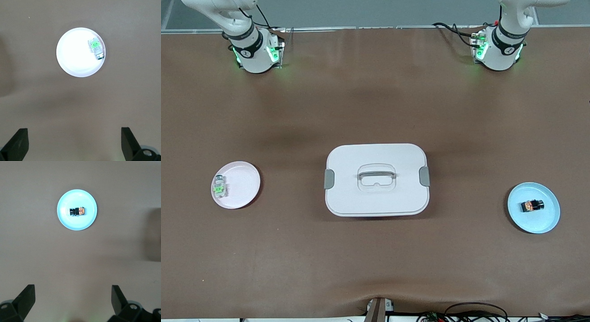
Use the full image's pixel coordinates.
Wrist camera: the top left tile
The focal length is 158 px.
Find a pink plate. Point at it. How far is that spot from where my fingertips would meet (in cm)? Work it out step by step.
Where the fingertips would meet: at (74, 130), depth ≈ 16.4 cm
Pink plate: at (74, 56), depth ≈ 60.3 cm
Ahead = object depth - fingertip depth = 60.3 - 16.4 = 43.9 cm
Right of the fingertips ≈ -2.9 cm
Down from the fingertips ≈ -12.4 cm
Straight-line distance = √(ahead² + right² + down²) = √(43.9² + (-2.9)² + (-12.4)²) = 45.7 cm
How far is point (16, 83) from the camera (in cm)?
63.4
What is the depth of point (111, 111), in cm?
64.2
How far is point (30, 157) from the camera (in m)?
0.693
